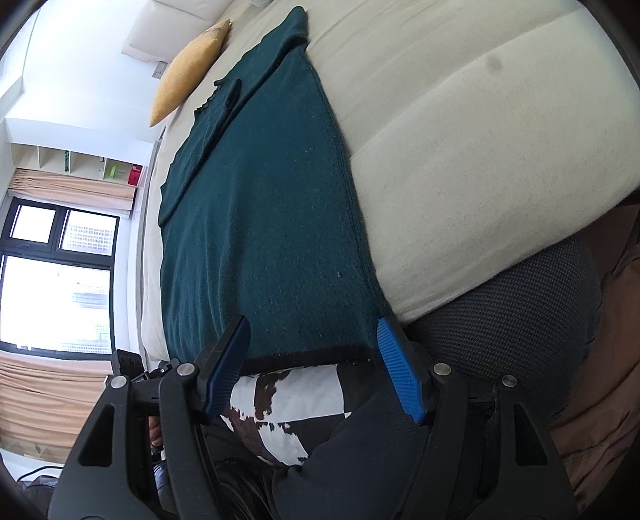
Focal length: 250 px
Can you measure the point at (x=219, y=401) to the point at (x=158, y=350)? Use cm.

63.6cm.

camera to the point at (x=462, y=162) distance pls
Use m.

0.106m.

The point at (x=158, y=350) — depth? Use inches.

21.1in.

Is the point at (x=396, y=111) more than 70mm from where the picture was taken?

Yes.

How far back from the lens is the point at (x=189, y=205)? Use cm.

41.8cm.

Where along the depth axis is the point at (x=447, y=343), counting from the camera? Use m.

0.105m.

